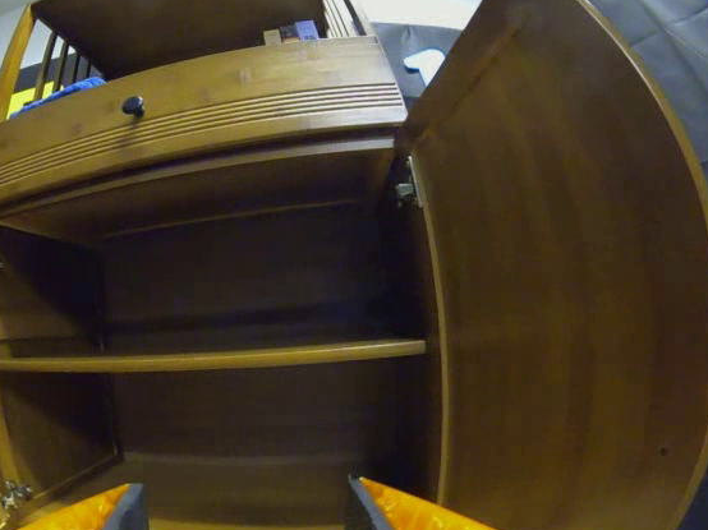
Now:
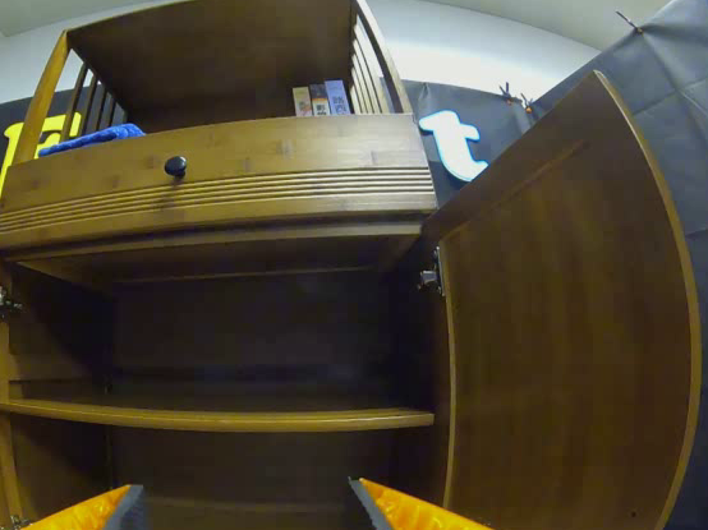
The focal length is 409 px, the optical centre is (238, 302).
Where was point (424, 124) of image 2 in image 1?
[409, 62]
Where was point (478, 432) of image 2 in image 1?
[471, 353]
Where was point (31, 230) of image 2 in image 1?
[2, 187]
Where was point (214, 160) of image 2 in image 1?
[171, 96]
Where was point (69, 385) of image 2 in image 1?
[60, 343]
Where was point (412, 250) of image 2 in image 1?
[392, 172]
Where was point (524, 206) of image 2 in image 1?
[486, 93]
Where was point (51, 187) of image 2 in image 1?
[18, 143]
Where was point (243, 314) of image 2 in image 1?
[231, 259]
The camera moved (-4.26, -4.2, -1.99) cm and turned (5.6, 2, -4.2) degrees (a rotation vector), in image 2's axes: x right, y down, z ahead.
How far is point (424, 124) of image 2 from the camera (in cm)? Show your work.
Match in image 1: (409, 62)
Lens distortion: too large to triangulate
Depth by eye: about 98.6 cm
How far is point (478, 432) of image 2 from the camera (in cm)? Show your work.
Match in image 1: (471, 353)
Lens distortion: too large to triangulate
Depth by eye: about 28.2 cm
